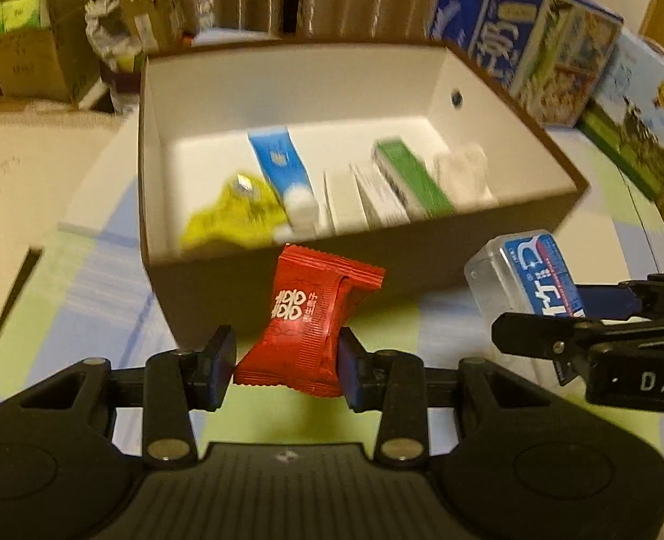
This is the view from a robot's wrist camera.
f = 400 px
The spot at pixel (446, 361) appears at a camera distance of 0.31 m.
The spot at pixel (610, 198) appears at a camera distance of 0.49 m.
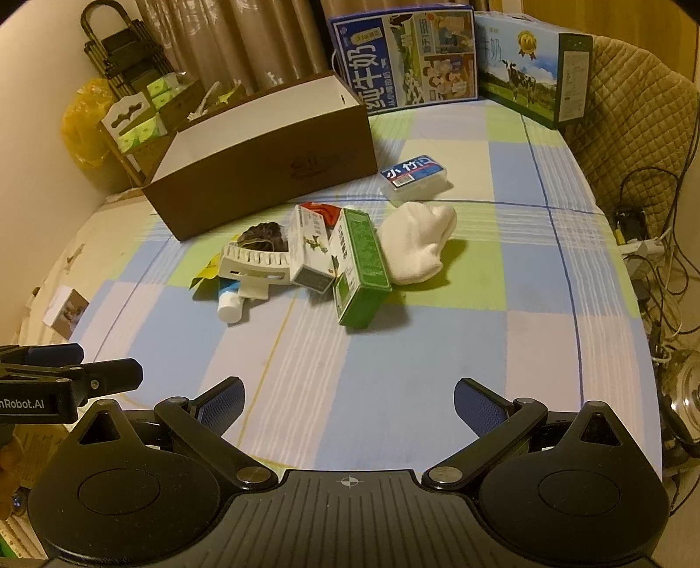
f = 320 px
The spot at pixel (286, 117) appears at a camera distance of 0.59 m.
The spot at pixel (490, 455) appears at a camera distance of 0.06 m.
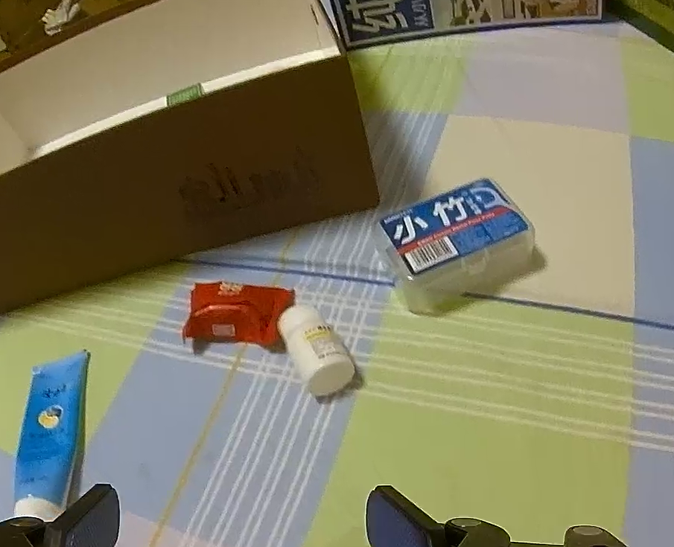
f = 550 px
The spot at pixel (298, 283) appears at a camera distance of 0.35 m.
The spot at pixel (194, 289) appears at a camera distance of 0.35 m.
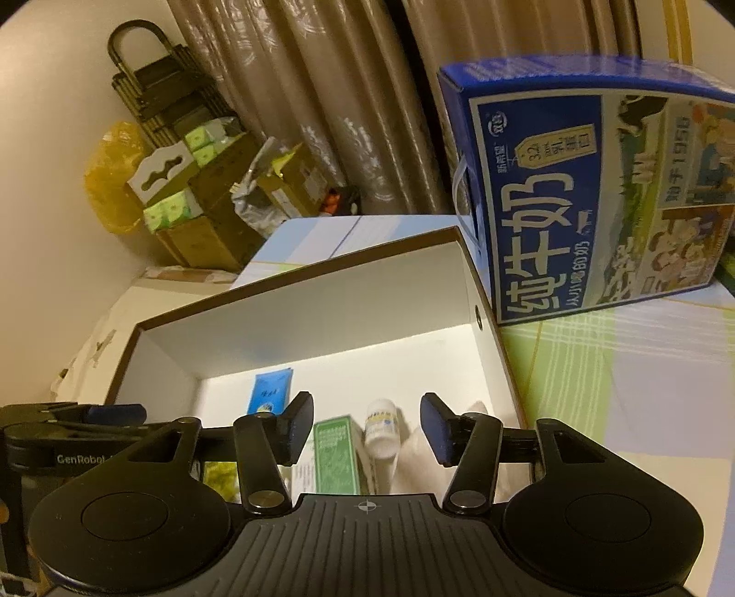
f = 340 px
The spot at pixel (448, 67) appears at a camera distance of 0.20 m.
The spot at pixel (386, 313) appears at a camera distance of 0.32 m.
